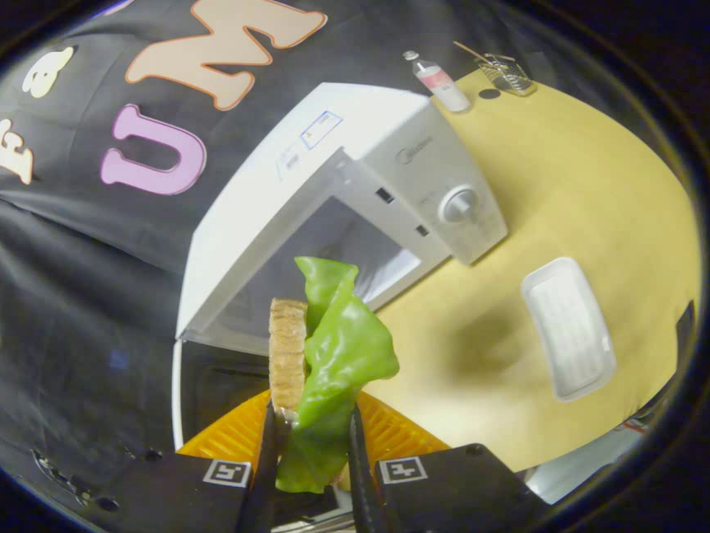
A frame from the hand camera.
Given the surface at (373, 457) and the surface at (312, 129), the farther one from the lens is the surface at (312, 129).
Along the camera's viewing axis, the surface at (242, 156) is 523mm out.
Measured from the camera, the closer of the surface at (343, 287) and the surface at (519, 279) is the surface at (343, 287).
In camera coordinates, the surface at (302, 125) has a depth of 268mm.
The z-distance from the camera to the surface at (92, 292) is 517mm.
The surface at (92, 292) and the surface at (343, 287) are 903mm apart.
